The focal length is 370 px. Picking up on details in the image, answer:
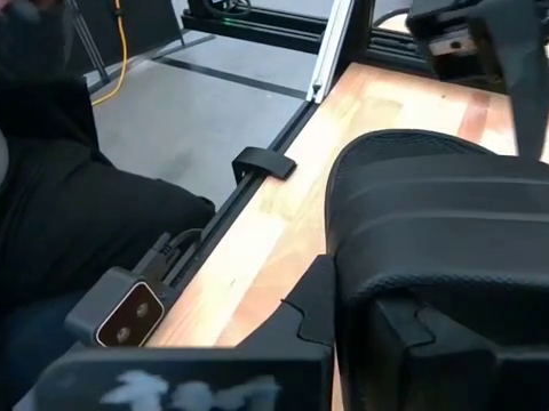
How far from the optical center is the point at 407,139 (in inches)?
6.75

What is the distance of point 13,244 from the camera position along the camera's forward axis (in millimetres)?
602

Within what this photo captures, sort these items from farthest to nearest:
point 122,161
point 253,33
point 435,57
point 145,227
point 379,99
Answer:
1. point 122,161
2. point 145,227
3. point 253,33
4. point 379,99
5. point 435,57

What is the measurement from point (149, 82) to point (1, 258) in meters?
1.875

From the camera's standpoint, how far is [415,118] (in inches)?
16.83

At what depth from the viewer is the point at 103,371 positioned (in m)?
0.038

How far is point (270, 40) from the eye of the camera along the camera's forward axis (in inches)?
22.37

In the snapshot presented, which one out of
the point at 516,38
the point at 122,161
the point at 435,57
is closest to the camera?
the point at 516,38

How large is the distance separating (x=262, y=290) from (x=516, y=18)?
0.758 ft

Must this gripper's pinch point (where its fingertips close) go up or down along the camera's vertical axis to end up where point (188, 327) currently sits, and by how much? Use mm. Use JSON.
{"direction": "down", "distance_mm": 68}

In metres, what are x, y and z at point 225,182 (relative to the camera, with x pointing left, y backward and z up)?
(0.206, -1.650, 0.100)

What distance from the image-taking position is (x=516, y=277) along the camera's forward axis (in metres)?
0.080

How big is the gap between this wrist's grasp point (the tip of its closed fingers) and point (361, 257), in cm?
1.8

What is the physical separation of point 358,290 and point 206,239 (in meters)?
0.260

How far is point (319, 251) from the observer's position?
1.031 feet

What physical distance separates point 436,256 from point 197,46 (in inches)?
107.58

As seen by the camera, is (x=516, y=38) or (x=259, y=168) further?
(x=259, y=168)

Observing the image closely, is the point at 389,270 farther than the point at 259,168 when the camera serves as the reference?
No

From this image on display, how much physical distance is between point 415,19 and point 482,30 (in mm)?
34

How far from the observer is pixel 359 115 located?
436mm

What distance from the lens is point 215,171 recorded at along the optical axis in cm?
169.4

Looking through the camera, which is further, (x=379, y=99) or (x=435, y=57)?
(x=379, y=99)

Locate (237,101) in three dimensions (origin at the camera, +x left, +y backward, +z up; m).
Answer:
(0.196, -2.066, 0.565)

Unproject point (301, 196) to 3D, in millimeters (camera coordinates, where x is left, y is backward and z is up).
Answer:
(-26, -357, 8)

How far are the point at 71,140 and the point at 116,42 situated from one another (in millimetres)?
1755

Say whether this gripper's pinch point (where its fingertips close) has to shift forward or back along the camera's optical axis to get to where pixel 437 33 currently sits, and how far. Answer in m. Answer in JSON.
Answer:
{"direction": "forward", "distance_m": 0.079}

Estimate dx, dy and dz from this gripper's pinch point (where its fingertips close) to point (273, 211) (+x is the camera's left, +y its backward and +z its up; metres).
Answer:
(0.020, -0.239, 0.014)
